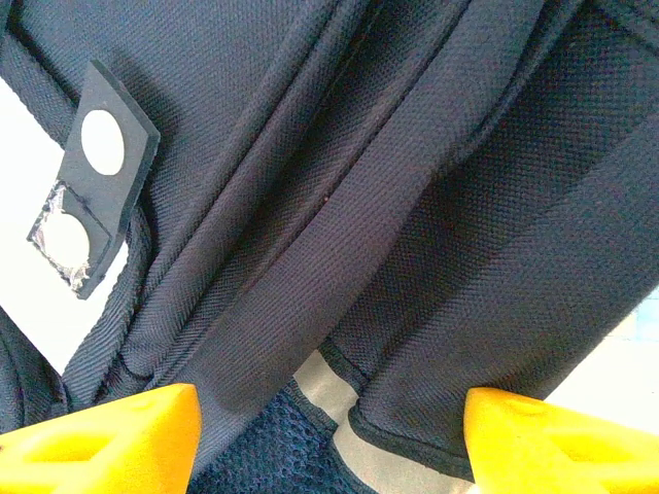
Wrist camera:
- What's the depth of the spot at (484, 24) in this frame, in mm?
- ~70 millimeters
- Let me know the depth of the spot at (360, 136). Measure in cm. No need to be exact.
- ~8 centimeters
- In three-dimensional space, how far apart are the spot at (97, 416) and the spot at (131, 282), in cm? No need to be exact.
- ~4 centimeters
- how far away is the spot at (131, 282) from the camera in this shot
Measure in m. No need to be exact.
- ~0.11 meters
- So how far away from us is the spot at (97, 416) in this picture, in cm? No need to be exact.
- ~7 centimeters
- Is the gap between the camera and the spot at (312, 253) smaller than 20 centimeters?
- yes
